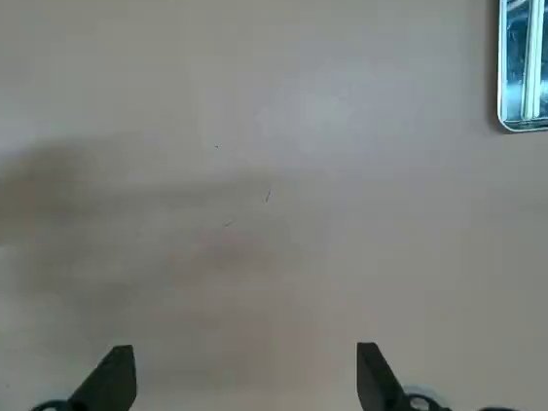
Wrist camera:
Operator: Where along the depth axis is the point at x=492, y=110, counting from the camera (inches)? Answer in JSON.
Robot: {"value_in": 19.6}
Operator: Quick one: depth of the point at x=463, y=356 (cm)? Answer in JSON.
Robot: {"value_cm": 55.3}
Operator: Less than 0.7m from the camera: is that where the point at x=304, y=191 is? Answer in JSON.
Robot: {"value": true}
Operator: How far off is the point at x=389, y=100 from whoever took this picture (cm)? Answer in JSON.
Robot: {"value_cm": 50.1}
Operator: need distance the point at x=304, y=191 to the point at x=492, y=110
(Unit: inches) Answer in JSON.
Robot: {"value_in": 10.6}
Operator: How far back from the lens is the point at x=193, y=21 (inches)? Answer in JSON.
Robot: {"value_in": 19.5}
